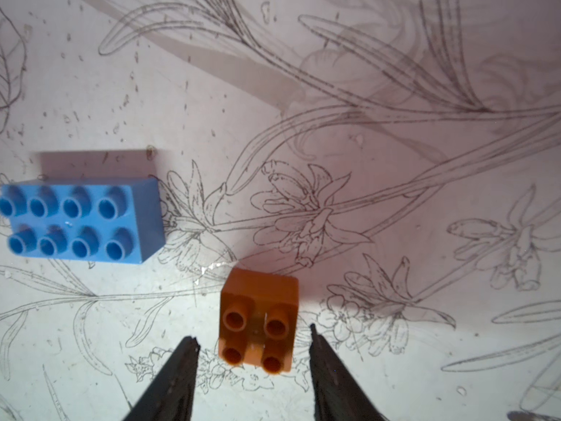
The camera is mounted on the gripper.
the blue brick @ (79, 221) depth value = 10.2 cm
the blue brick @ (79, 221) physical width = 3.0 cm
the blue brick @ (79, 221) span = 6.6 cm
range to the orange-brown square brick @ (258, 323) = 9.8 cm
